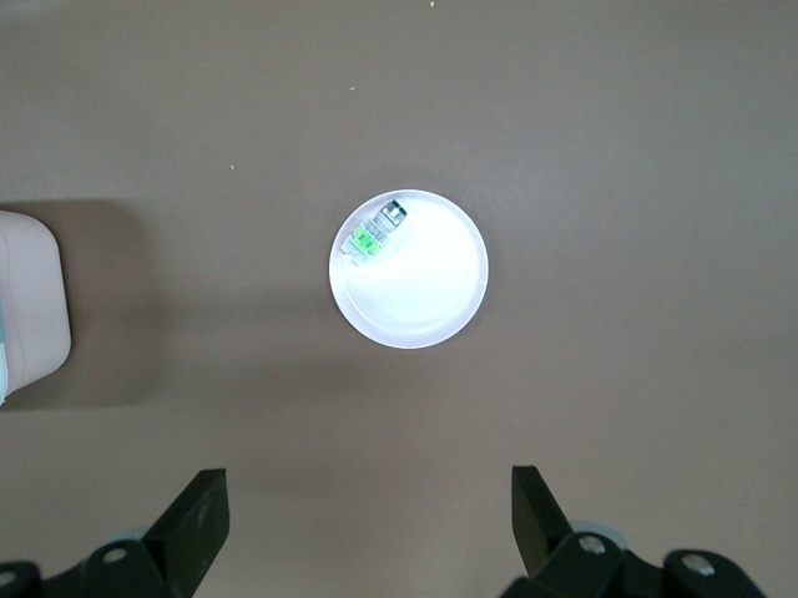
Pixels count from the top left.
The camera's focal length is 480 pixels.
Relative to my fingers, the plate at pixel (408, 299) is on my right.
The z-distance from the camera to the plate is 57.9 cm.
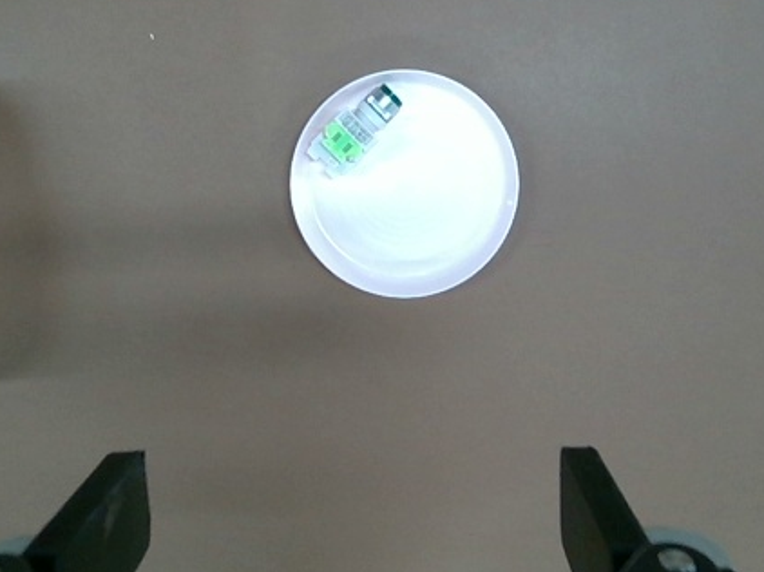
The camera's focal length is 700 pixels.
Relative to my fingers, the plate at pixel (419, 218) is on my right.
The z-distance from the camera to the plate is 58.2 cm.
